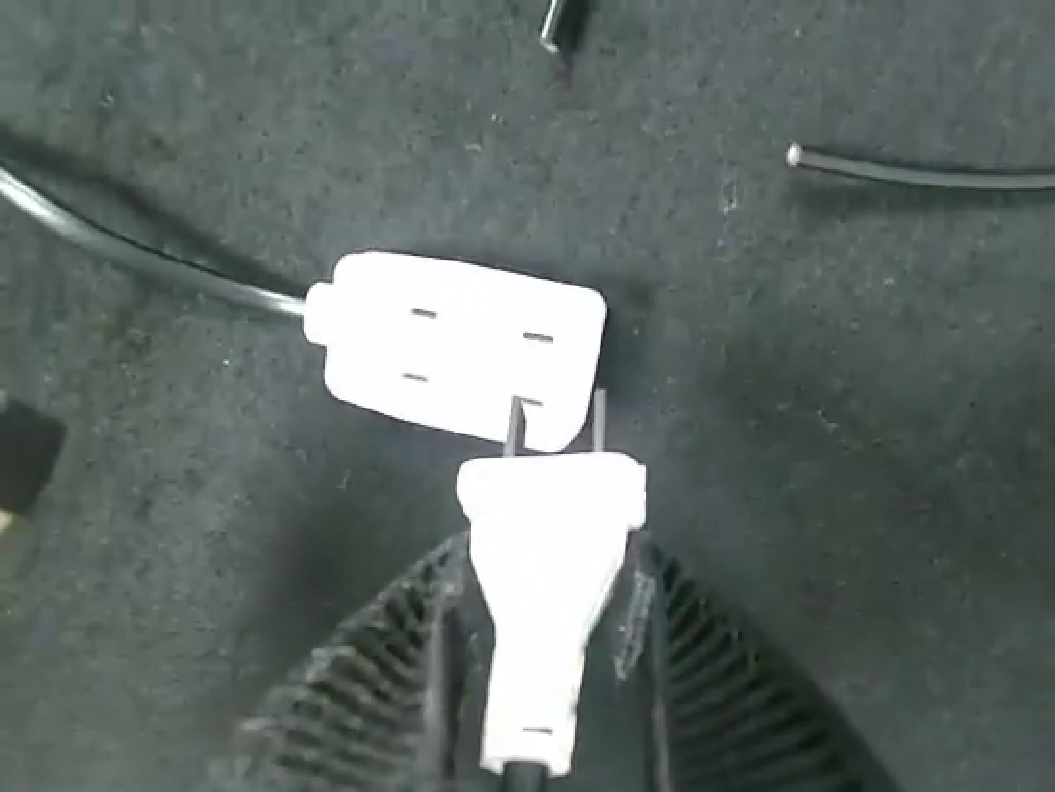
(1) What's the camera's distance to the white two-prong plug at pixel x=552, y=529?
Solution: 11.7 cm
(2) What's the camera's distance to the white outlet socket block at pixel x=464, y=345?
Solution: 16.2 cm
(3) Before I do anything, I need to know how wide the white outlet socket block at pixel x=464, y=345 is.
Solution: 3.1 cm
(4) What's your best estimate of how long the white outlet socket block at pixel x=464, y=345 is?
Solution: 5.7 cm
